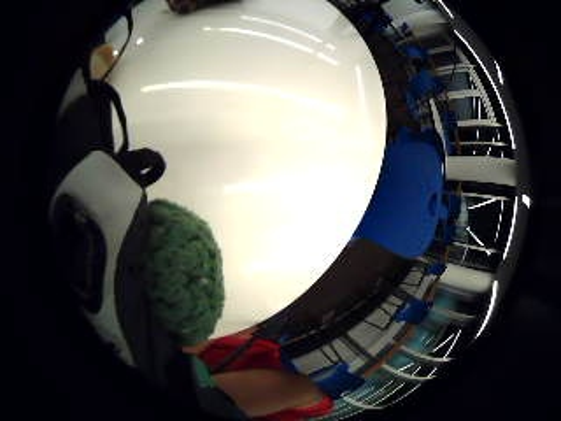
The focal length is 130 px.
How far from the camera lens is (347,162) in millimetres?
170

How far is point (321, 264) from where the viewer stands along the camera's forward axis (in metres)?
0.176

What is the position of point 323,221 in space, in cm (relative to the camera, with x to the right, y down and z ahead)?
(4.9, 2.5, 16.4)

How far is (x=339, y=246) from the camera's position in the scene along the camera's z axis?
0.611ft

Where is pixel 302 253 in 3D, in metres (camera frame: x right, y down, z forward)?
(0.022, 0.063, 0.156)

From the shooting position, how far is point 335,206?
6.66 inches

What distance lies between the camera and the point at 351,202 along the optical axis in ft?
0.602

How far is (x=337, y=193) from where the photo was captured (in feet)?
0.550

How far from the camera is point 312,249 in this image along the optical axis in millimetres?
163

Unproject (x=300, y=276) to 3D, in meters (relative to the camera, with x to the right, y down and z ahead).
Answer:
(0.021, 0.099, 0.162)

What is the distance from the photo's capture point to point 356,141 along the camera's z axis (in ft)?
0.570

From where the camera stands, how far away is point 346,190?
0.573ft
